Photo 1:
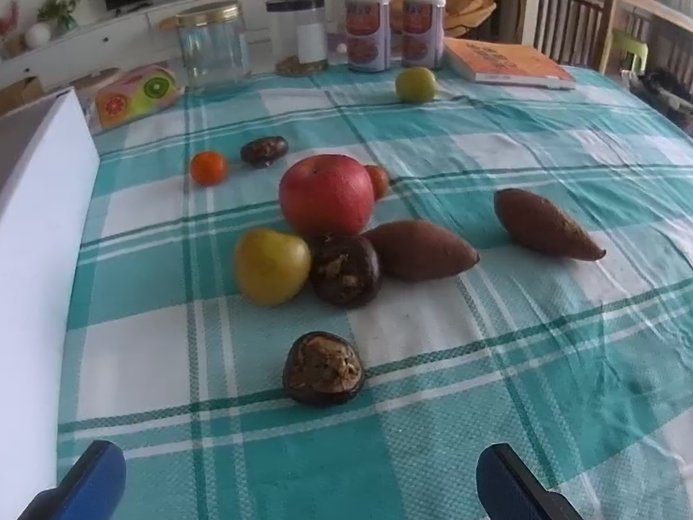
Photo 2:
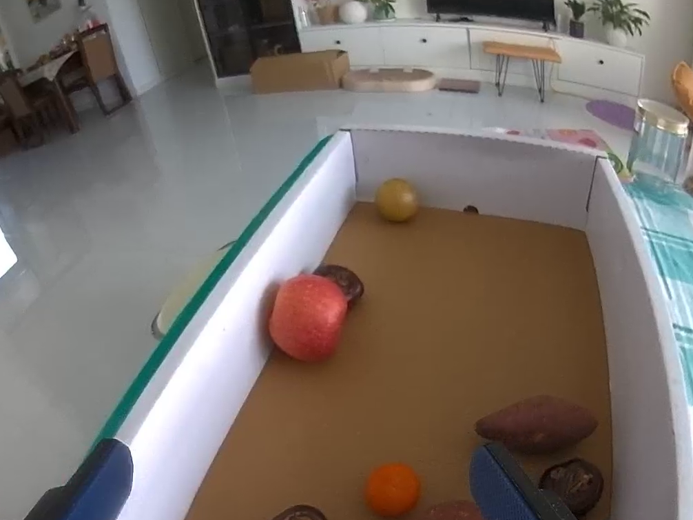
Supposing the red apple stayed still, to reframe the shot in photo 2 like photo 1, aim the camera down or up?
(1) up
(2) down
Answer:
(2)
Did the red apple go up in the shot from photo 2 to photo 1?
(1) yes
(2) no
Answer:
(1)
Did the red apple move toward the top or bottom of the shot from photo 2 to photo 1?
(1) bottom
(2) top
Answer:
(2)
